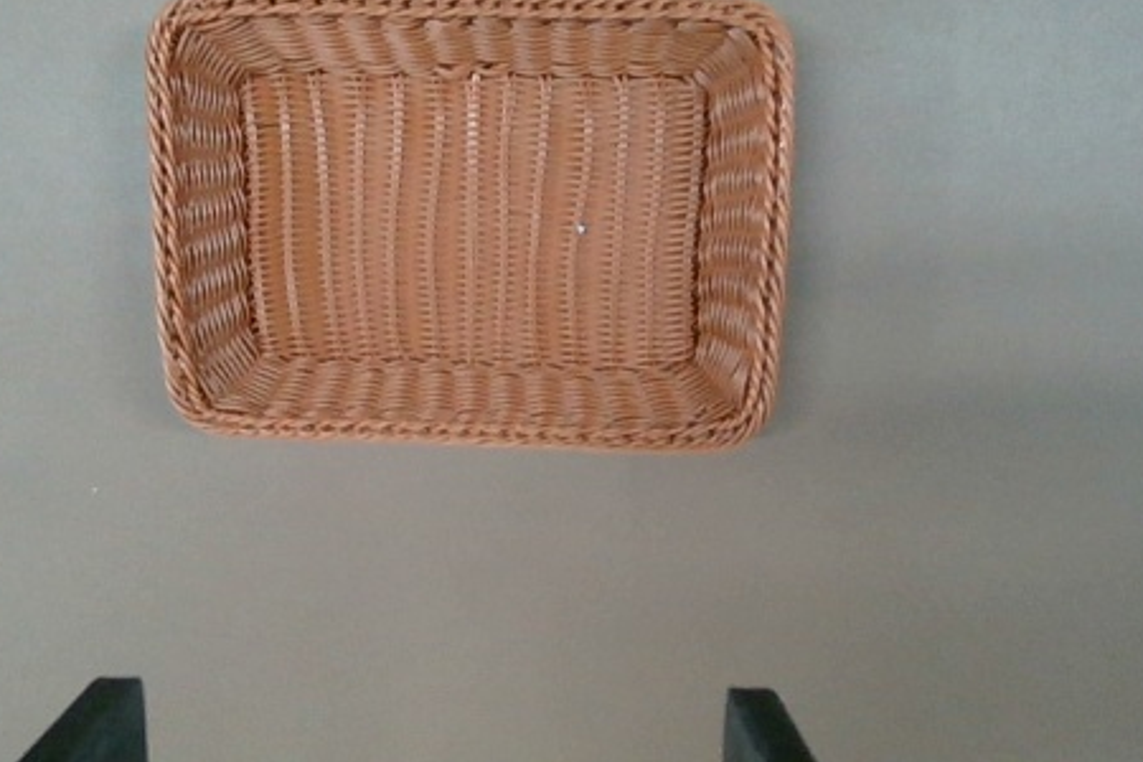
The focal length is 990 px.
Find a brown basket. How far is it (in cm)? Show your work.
Position in the image: (466, 217)
Edge pixels: (155, 210), (785, 224)
Span in pixels = √((785 - 155)² + (224 - 210)²) = 630 px
True span ≈ 34.5 cm
Depth = focal length · true span / span in pixels = 990 · 34.5 / 630 = 54.2 cm
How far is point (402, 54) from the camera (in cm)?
56.0
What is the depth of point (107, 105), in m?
0.591
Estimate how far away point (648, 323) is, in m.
0.600
